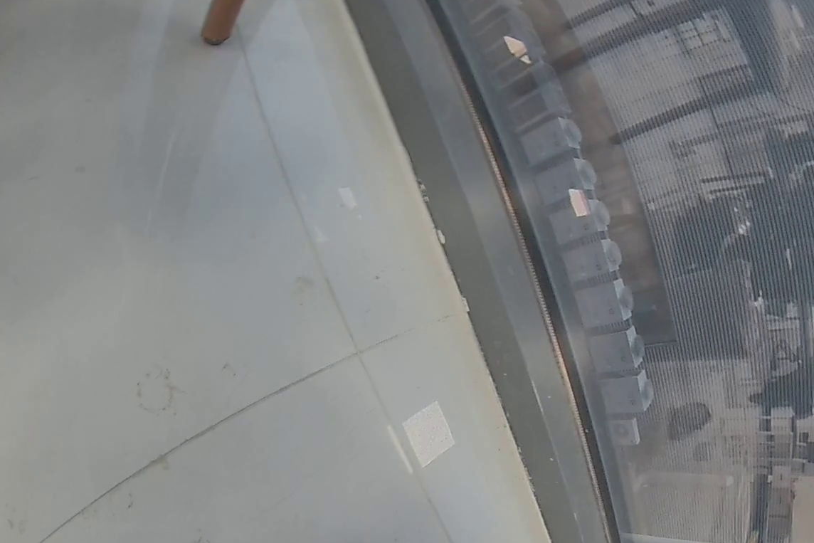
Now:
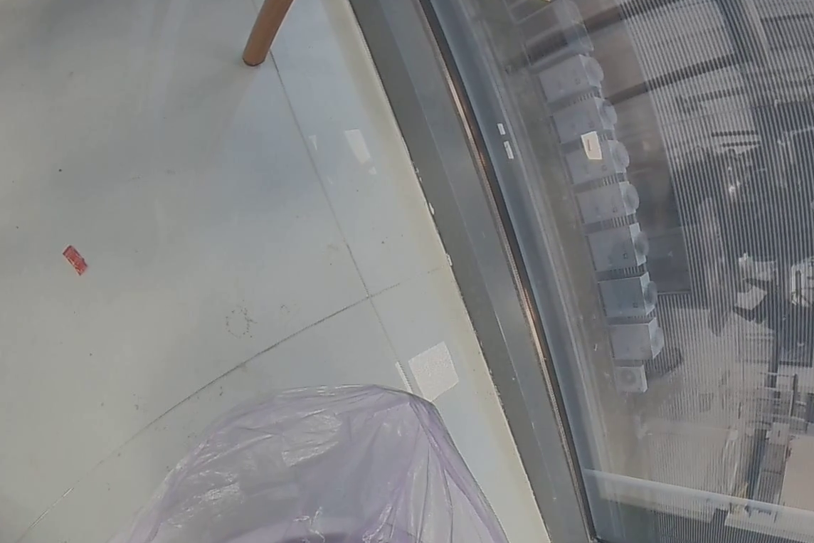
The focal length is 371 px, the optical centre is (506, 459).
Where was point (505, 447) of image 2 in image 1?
[536, 542]
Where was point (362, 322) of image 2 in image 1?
[348, 389]
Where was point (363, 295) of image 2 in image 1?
[349, 350]
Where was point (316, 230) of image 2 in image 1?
[282, 255]
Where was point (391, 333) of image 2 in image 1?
[390, 404]
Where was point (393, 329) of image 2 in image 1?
[392, 399]
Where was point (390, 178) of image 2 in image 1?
[388, 194]
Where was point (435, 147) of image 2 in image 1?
[448, 157]
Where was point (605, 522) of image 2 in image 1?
out of view
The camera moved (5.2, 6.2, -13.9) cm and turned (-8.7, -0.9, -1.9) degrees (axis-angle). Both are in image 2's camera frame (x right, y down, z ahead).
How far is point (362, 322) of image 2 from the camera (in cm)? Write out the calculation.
Same point in image 1: (348, 389)
Lens distortion: too large to triangulate
Estimated depth: about 42.4 cm
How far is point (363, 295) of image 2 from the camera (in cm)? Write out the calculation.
Same point in image 1: (349, 350)
Lens distortion: too large to triangulate
Estimated depth: about 41.8 cm
